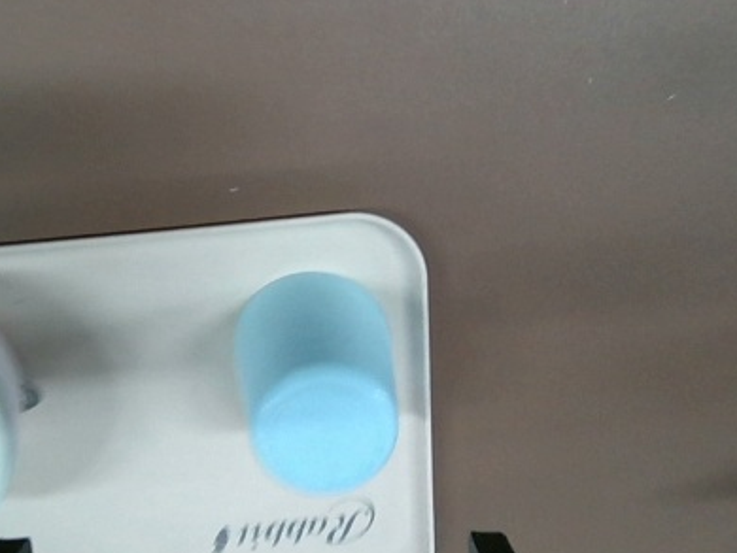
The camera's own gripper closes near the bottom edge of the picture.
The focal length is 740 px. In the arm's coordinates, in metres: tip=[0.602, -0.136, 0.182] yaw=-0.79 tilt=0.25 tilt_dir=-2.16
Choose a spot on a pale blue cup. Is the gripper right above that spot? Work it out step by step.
Pale blue cup: pixel (335, 376)
Where the gripper would land: (256, 273)
Offset right in the picture ≈ 0.028 m
Offset up in the picture ≈ -0.005 m
Picture right, in the arm's axes = (cos(yaw), sin(yaw)) = (cos(-0.79), sin(-0.79)) = (0.704, -0.710)
Picture up, in the arm's axes = (-sin(yaw), cos(yaw)) = (0.710, 0.704)
Move = offset right × picture right + offset up × picture up = 0.028 × (0.704, -0.710) + (-0.005) × (0.710, 0.704) = (0.016, -0.023) m
Goal = tip + move = (0.602, -0.136) + (0.016, -0.023) = (0.618, -0.159) m
Length of the move = √(0.016² + (-0.023)²) = 0.028 m
Lined up (within 0.02 m)? 0.028 ≥ 0.02, so no
